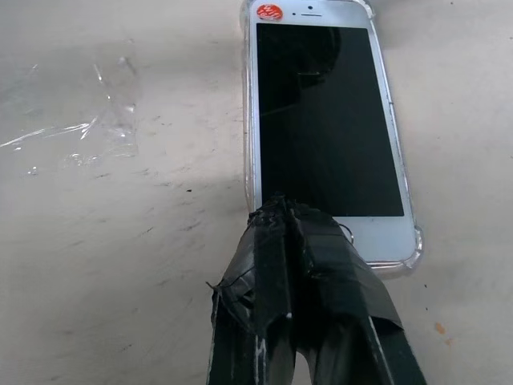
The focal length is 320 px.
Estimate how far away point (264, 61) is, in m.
0.14
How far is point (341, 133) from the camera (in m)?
0.13
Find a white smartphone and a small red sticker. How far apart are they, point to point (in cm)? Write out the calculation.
White smartphone: pixel (325, 140), depth ≈ 12.6 cm
Small red sticker: pixel (275, 15), depth ≈ 14.5 cm
Difference across the image ≈ 6.4 cm
Depth difference = 14.5 - 12.6 = 1.9 cm
Total distance = sqrt(difference across the image^2 + depth difference^2) = sqrt(6.4^2 + 1.9^2) = 6.7 cm
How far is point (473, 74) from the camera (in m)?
0.14
